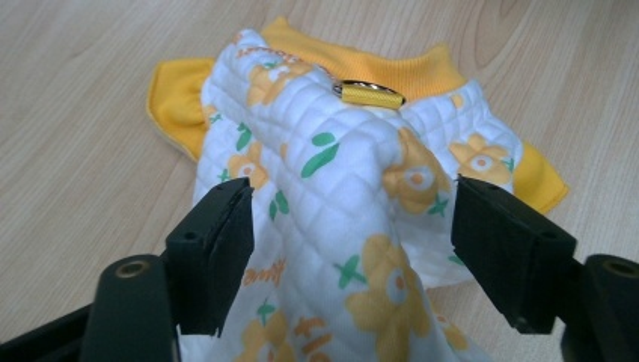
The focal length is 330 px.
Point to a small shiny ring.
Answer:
(369, 92)

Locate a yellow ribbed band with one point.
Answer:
(392, 68)

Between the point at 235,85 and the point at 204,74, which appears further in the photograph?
the point at 204,74

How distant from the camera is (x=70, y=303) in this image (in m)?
0.167

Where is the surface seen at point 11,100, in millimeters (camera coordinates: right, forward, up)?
(-184, 194, 48)

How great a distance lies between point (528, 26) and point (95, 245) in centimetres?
27.4

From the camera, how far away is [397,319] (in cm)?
7.7

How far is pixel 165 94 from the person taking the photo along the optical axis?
0.179 metres

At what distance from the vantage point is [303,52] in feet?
0.521

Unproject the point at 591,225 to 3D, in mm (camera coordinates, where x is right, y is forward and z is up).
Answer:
(139, 166, -23)

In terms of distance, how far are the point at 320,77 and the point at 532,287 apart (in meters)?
0.079

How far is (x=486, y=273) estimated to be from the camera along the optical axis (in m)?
0.082

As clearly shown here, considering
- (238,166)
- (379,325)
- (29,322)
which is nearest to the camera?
(379,325)

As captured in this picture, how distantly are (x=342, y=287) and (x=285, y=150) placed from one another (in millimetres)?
39

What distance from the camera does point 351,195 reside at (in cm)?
8.6

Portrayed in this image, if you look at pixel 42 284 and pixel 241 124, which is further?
pixel 42 284

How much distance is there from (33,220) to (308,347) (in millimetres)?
184

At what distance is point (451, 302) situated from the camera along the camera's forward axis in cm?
16.0

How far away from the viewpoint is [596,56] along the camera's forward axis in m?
0.186
